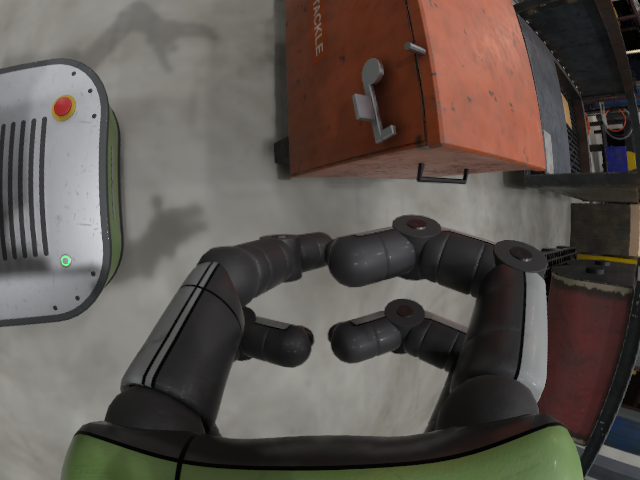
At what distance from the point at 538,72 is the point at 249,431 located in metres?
2.120

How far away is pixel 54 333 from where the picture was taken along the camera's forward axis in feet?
1.746

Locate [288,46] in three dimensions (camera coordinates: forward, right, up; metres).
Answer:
(0.674, -0.081, 0.498)

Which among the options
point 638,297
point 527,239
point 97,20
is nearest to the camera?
point 97,20

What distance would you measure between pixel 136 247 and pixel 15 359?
491 millimetres

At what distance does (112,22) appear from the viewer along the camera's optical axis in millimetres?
531

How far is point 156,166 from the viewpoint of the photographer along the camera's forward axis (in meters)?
0.654

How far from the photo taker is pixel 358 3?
1.403 ft

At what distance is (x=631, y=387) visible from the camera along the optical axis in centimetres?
226.0

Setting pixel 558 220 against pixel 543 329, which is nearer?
pixel 543 329

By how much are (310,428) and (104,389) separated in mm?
687

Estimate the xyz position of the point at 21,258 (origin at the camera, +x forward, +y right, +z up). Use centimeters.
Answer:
(32.7, -48.8, -3.0)

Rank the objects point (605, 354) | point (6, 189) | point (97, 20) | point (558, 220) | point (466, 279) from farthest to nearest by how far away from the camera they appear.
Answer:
point (558, 220) > point (605, 354) > point (97, 20) > point (6, 189) > point (466, 279)

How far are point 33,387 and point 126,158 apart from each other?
67.4cm

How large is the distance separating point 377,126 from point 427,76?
105mm

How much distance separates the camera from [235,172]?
75.8cm

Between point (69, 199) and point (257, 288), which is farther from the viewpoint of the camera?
point (69, 199)

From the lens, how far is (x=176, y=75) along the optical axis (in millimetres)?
650

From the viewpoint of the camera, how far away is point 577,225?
2.302m

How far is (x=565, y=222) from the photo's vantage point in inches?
88.49

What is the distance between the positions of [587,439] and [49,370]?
2.353 metres

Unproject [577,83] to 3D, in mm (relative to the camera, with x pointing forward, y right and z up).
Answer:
(1734, 2248, 1366)

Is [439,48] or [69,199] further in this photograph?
[69,199]
